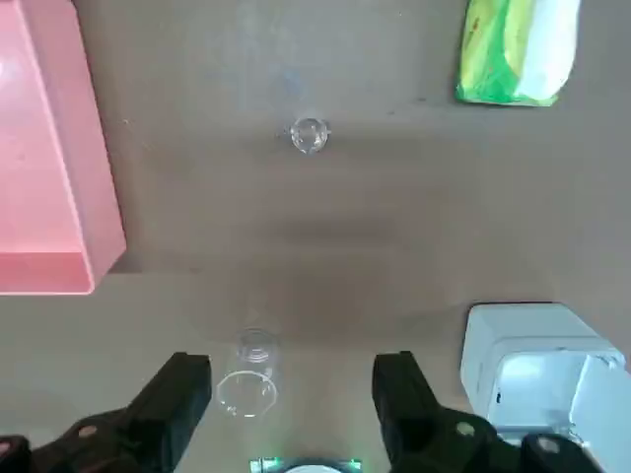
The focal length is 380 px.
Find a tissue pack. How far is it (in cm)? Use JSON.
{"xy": [517, 48], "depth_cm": 36.4}
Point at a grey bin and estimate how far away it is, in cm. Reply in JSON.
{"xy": [531, 366], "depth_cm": 52.7}
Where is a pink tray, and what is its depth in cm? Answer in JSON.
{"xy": [44, 149], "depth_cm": 47.1}
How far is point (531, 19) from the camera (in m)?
0.353
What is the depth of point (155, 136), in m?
0.467
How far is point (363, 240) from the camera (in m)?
0.515
